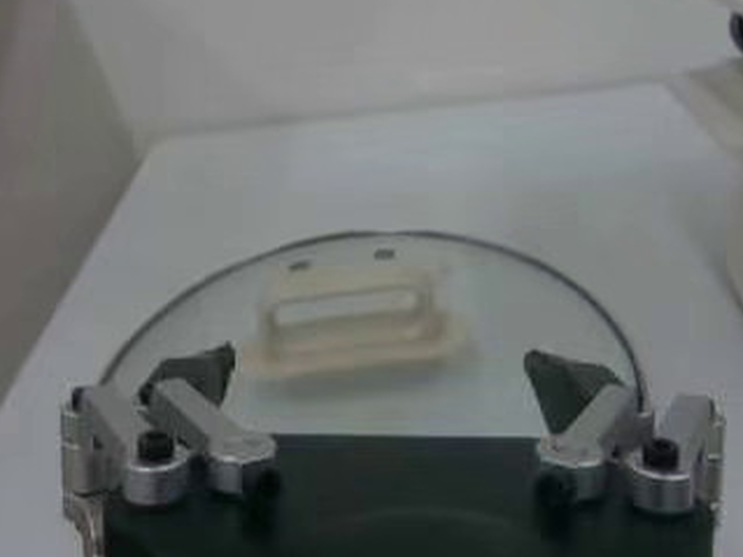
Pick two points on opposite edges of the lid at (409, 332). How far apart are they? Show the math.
Physical size ≈ 27.4 cm
Edges: (144, 328), (623, 336)
Size in the image = √((623 − 144)² + (336 − 328)²) = 479 px
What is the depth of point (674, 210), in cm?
50.2
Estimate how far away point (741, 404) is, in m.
0.355
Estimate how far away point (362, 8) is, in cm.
67.3
